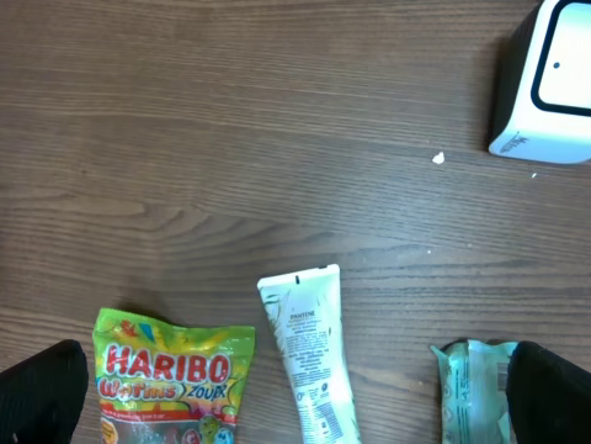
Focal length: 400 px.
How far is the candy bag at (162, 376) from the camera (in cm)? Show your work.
Actual size ≈ 12.9 cm
Edges: (96, 376), (246, 376)
Size in the image = 246 - 96 = 150 px
Distance = focal length · actual size / size in the image = 400 · 12.9 / 150 = 34.4 cm
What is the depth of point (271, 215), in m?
0.389
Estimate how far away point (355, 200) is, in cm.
38.5
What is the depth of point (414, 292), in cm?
37.4
